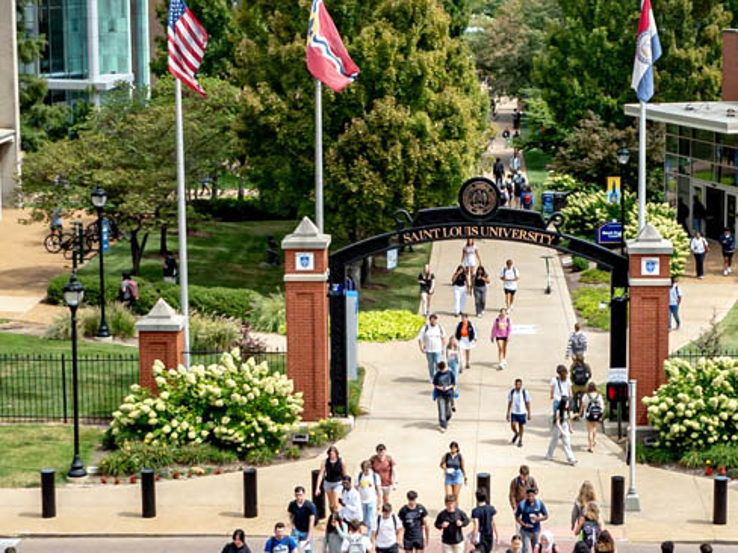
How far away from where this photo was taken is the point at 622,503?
28.8 meters

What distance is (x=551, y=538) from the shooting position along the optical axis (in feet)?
79.7

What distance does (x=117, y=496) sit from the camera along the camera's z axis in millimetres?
30823

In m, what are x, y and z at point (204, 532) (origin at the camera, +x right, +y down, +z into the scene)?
(-2.66, 4.17, 28.61)

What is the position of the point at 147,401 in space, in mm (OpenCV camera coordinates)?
(-4160, 2355, 33260)

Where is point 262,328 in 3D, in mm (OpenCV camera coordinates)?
(-2691, 1325, 44554)

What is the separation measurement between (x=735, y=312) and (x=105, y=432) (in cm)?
1946

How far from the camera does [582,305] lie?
47276mm

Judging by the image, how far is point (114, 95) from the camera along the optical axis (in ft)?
198

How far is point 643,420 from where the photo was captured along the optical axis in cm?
3430

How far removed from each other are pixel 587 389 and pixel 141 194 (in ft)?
67.4

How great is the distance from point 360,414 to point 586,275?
1851 cm

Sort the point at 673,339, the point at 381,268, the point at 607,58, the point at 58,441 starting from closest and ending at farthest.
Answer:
the point at 58,441 < the point at 673,339 < the point at 381,268 < the point at 607,58

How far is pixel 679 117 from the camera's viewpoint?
2328 inches

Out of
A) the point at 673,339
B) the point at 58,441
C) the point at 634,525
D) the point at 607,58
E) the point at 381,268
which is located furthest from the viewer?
the point at 607,58

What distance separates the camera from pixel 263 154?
5026 cm

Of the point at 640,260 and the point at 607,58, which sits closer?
the point at 640,260

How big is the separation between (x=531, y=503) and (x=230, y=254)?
32.6 m

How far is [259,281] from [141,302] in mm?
7470

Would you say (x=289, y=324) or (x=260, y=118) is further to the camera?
(x=260, y=118)

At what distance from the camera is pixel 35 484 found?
31.5m

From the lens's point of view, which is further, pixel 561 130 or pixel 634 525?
pixel 561 130

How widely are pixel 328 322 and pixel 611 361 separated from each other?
5.76 metres
